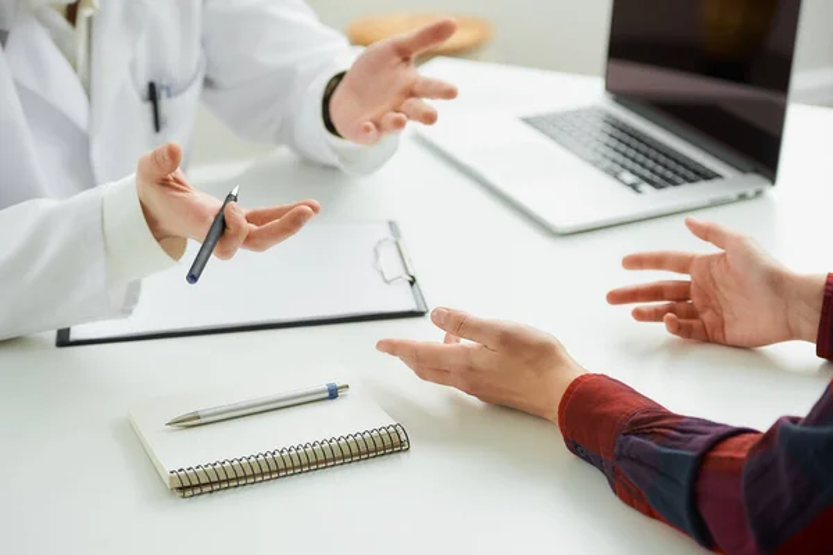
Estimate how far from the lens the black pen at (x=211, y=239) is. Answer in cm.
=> Somewhere near 115.7 cm.
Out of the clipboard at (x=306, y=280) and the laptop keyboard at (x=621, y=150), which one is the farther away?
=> The laptop keyboard lies farther out.
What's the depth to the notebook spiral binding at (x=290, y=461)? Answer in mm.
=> Depth: 1070 mm.
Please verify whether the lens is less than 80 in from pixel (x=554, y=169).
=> Yes
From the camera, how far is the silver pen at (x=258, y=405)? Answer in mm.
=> Close to 1120 mm.
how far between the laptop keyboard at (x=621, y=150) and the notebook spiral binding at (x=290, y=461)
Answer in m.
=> roughly 0.628 m
